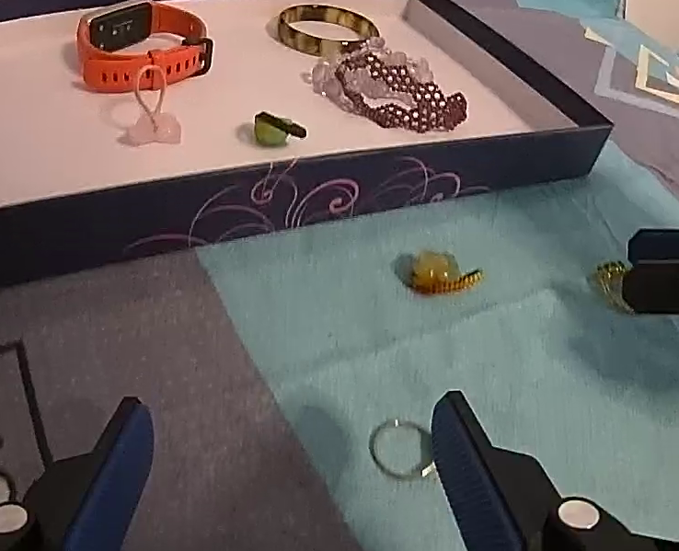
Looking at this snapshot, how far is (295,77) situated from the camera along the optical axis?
273 mm

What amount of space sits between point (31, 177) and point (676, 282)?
234 mm

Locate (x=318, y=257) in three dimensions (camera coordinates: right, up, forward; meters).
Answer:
(-0.007, 0.006, 0.192)

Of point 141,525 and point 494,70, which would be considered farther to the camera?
point 494,70

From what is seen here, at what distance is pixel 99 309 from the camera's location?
6.26 inches

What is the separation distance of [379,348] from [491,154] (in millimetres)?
96

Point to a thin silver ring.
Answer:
(398, 449)

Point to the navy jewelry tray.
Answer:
(194, 231)

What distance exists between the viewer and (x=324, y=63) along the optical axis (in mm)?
289

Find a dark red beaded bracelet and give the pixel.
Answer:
(410,102)

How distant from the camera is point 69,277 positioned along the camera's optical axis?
164 mm

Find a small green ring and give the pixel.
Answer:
[274, 130]

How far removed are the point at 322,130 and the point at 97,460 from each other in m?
0.19

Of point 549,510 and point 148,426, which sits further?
point 148,426

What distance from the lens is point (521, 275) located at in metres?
0.21

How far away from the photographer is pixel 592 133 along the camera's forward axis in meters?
0.24

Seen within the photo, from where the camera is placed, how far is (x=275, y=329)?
0.17 m

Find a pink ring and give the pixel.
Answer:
(153, 120)

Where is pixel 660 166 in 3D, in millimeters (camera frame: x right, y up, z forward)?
(194, 63, 296)

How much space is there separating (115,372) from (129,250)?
0.04 metres

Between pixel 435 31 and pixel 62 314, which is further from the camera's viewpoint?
pixel 435 31

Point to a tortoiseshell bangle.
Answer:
(327, 26)

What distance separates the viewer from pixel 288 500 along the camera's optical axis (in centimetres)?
13.2
